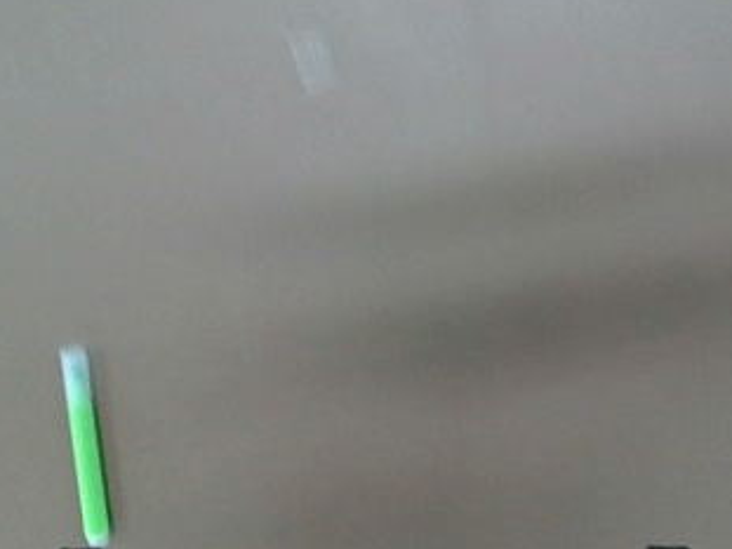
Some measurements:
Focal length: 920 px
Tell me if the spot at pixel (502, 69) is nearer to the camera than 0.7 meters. Yes
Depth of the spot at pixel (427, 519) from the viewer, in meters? ~0.593 meters
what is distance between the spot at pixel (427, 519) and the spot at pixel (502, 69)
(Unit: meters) ~0.288 meters
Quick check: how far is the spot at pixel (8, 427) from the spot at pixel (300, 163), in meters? ~0.269 meters
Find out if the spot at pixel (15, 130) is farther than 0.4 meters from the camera Yes
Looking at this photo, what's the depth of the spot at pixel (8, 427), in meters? ~0.626 meters
